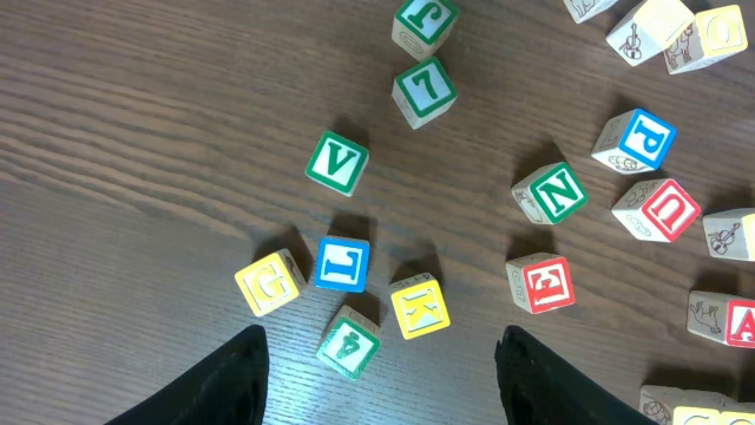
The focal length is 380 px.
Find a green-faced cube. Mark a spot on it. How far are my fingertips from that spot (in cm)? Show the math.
Where the fingertips would meet: pixel (376, 348), depth ≈ 9.5 cm
Green-faced cube: pixel (549, 194), depth ≈ 23.7 cm
Ahead = object depth - fingertip depth = 23.7 - 9.5 = 14.2 cm
Right of the fingertips ≈ 10.6 cm
Down from the fingertips ≈ -4.5 cm
Total distance = √(ahead² + right² + down²) = √(14.2² + 10.6² + (-4.5)²) = 18.3 cm
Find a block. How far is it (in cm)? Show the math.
Pixel: (426, 96)
Opposite edges: (410, 70), (437, 114)
Span in pixels = √((437 - 410)² + (114 - 70)²) = 52 px
Real span ≈ 3.2 cm
Depth = focal length · real span / span in pixels = 380 · 3.2 / 52 = 23.4 cm
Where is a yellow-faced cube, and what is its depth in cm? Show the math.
Pixel: (271, 281)
Opposite edges: (259, 260), (282, 303)
Span in pixels = √((282 - 259)² + (303 - 260)²) = 49 px
Real span ≈ 3.0 cm
Depth = focal length · real span / span in pixels = 380 · 3.0 / 49 = 23.3 cm
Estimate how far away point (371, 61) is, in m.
0.27
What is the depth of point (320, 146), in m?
0.23
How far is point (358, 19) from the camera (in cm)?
26.5
